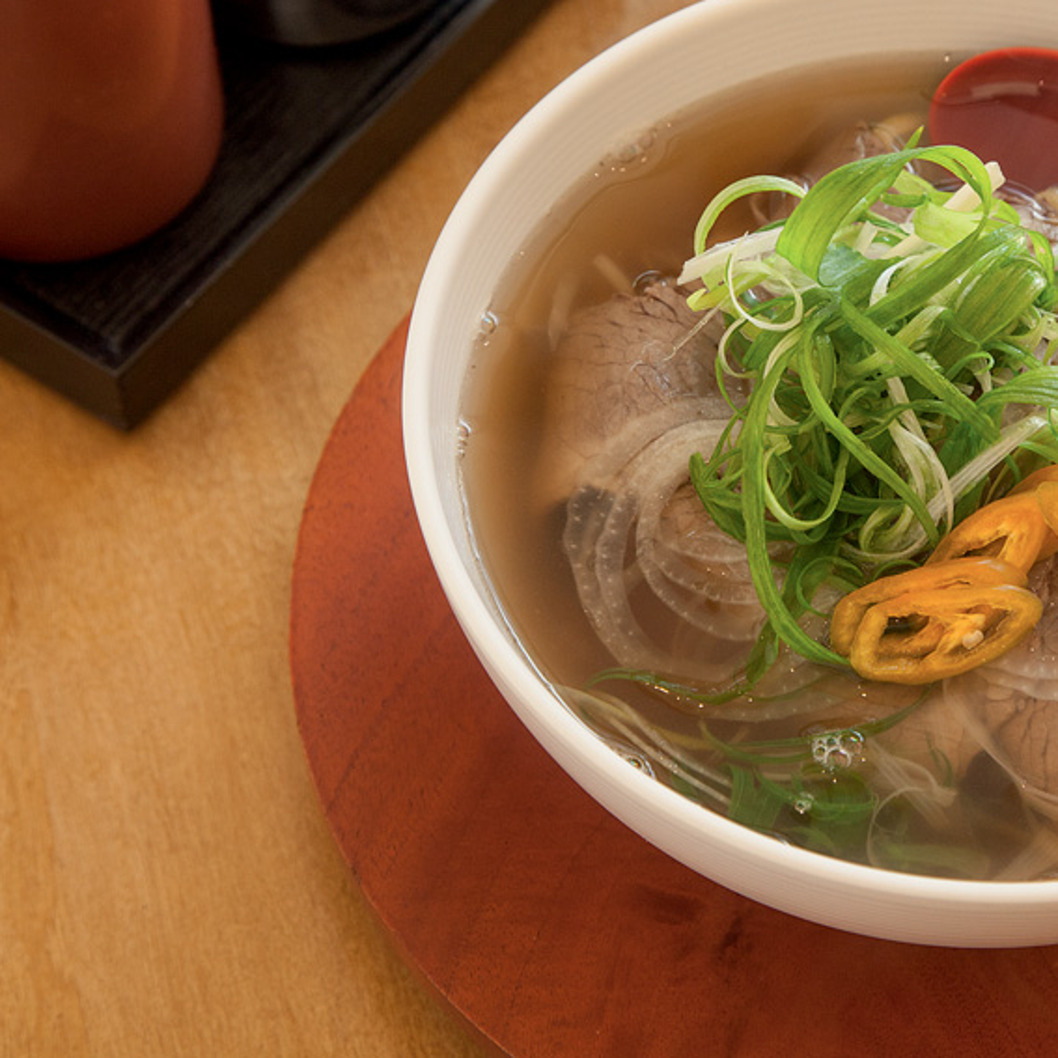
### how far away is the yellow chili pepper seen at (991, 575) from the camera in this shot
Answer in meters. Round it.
I'd estimate 0.40 meters.

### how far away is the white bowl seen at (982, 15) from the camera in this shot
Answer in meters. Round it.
I'd estimate 0.44 meters.

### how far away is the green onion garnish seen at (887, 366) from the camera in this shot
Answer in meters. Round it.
I'd estimate 0.40 meters.

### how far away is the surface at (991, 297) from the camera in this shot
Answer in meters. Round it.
I'd estimate 0.41 meters.

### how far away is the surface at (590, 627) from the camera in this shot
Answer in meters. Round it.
I'd estimate 0.42 meters.

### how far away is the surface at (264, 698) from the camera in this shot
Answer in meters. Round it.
I'd estimate 0.45 meters.

